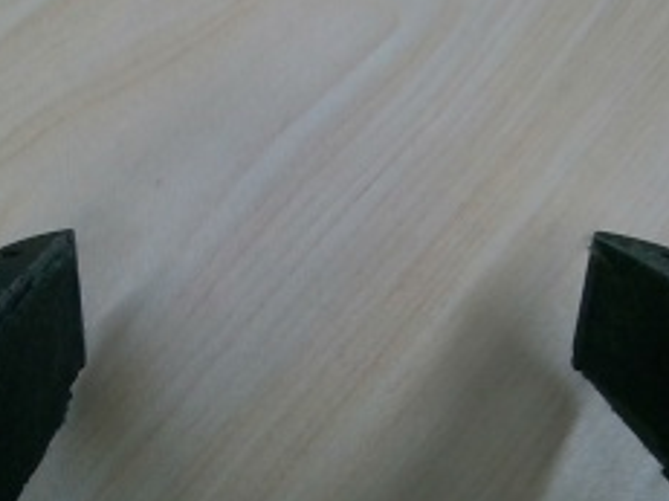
the point at (305, 317) depth from viewpoint (centimetres)	11
the point at (502, 195) → the point at (490, 308) length (centimetres)	2
distance camera to the point at (296, 175) (centimetres)	12
distance camera to the point at (490, 308) (centimetres)	11
the point at (502, 195) z distance from camera (centimetres)	12
